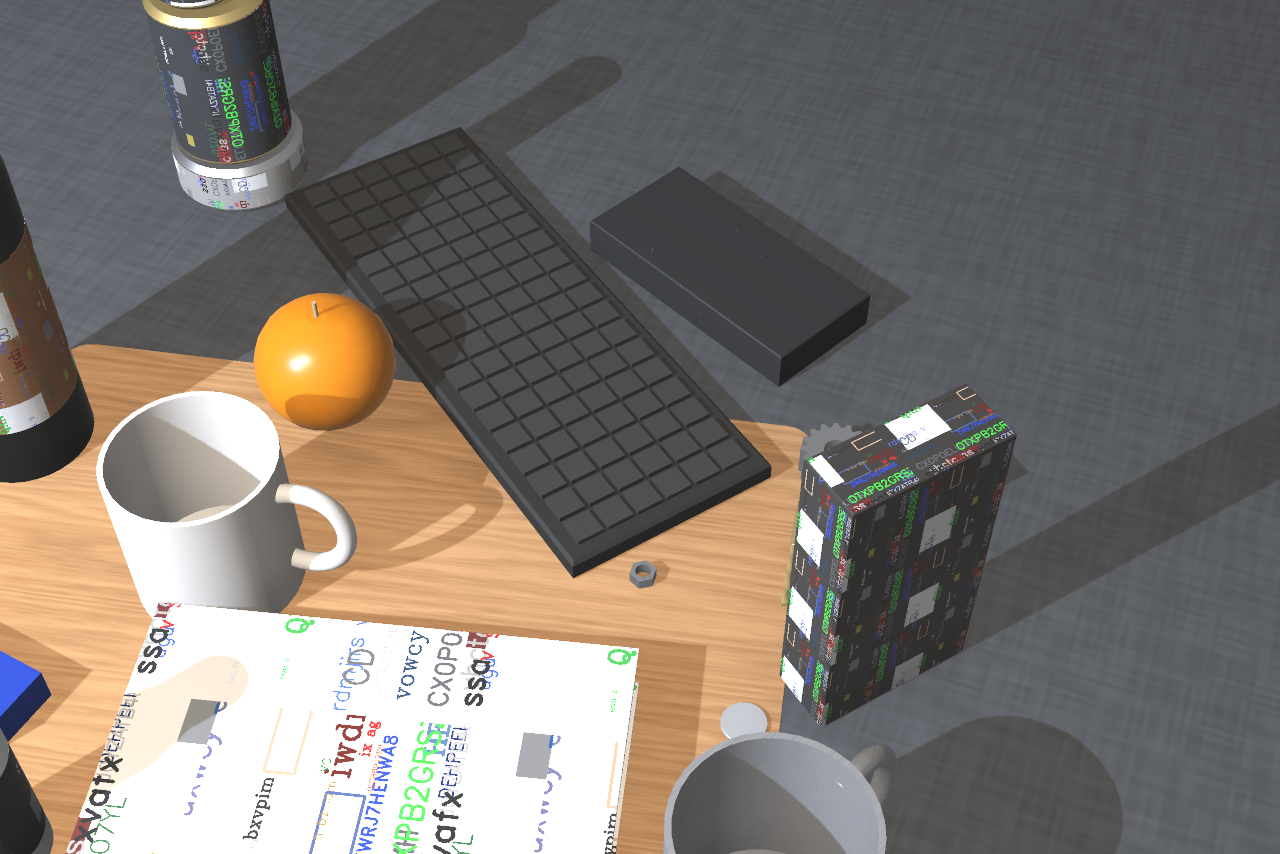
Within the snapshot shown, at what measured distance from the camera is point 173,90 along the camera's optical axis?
104.8cm

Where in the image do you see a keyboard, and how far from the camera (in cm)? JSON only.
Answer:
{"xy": [527, 350], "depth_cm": 99.9}

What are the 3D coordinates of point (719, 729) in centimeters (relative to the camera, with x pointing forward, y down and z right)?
(84.7, 15.1, 4.0)

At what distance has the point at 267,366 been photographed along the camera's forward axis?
0.937 meters

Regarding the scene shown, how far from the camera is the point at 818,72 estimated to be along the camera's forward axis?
120.8 cm

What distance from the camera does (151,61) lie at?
1215 mm

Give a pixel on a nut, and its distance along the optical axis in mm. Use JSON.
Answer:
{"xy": [642, 568], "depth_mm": 910}

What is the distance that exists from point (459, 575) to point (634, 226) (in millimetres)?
270

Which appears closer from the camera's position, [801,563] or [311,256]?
[801,563]

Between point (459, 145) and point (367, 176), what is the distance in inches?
2.59

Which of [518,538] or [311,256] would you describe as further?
[311,256]

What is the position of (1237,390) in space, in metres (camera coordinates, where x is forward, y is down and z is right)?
(1.003, -0.022, 0.353)

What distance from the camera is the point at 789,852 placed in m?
0.796

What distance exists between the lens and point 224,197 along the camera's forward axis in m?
1.094

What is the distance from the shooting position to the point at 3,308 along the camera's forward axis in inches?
34.18

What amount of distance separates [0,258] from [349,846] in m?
0.343

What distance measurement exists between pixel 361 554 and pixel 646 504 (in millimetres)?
157

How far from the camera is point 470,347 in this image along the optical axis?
1001mm

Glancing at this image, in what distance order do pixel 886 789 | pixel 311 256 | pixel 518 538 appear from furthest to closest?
1. pixel 311 256
2. pixel 518 538
3. pixel 886 789
